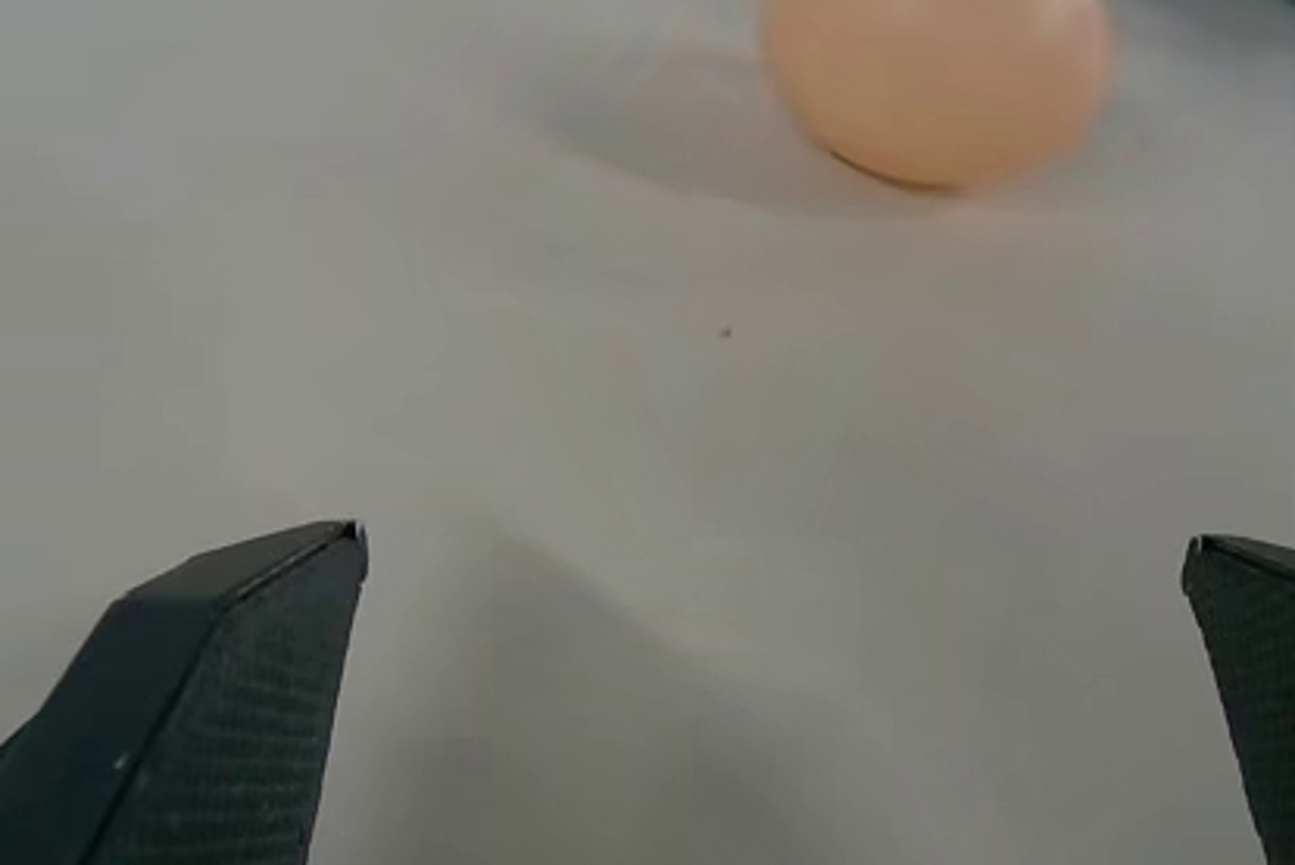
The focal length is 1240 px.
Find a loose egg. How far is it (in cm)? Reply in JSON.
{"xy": [931, 23], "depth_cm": 16.6}
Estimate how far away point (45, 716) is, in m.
0.066
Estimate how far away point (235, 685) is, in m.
0.074
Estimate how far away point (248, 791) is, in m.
0.076
